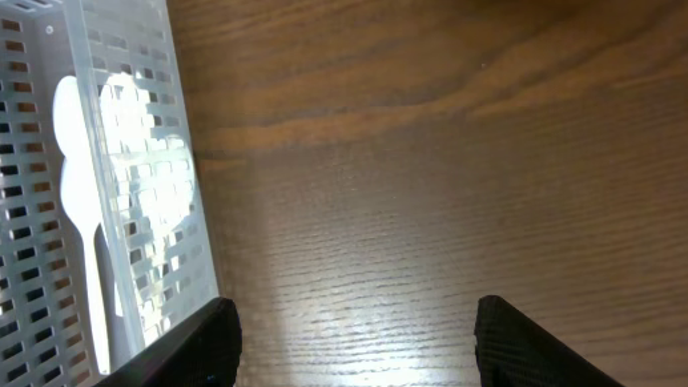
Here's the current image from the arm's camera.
Query: Range to the surface at (x=300, y=174)?
(A) 55.0 cm (B) 111.3 cm (C) 13.5 cm (D) 27.2 cm
Result: (D)
Query: Find the depth of the surface at (x=305, y=302).
(A) 50.4 cm (B) 28.4 cm
Result: (B)
Query: Of the surface at (x=161, y=313) and the surface at (x=415, y=377), which one is farther from the camera?
(A) the surface at (x=415, y=377) (B) the surface at (x=161, y=313)
Result: (A)
Query: Checking: how far is the surface at (x=415, y=377) from the surface at (x=337, y=61)?
(A) 20.2 cm (B) 32.8 cm (C) 12.4 cm (D) 53.2 cm
Result: (A)
Query: Estimate the distance from the camera to the surface at (x=337, y=61).
(A) 7.4 cm (B) 47.9 cm (C) 13.8 cm (D) 25.7 cm
Result: (D)
Query: Are the camera and the surface at (x=627, y=213) separated by more than 11 cm?
(A) Yes (B) No
Result: (A)
Query: How much distance separates the camera from the surface at (x=627, y=113)?
(A) 10.6 cm (B) 48.7 cm (C) 22.7 cm
Result: (C)
Query: What's the distance between the surface at (x=305, y=302) and the surface at (x=300, y=174)?
(A) 16.2 cm (B) 8.3 cm
Result: (B)
